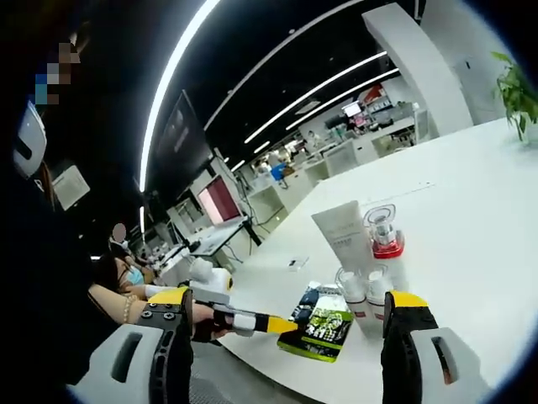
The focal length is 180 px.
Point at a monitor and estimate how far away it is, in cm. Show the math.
Pixel: (215, 198)
Opposite edges: (208, 184), (227, 220)
Span in pixels = √((227 - 208)² + (220 - 184)²) = 41 px
Physical span ≈ 21.7 cm
Distance = focal length · physical span / span in pixels = 180 · 21.7 / 41 = 95.3 cm
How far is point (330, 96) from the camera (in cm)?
459.4
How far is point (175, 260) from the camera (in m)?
1.670
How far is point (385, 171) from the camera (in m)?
0.736
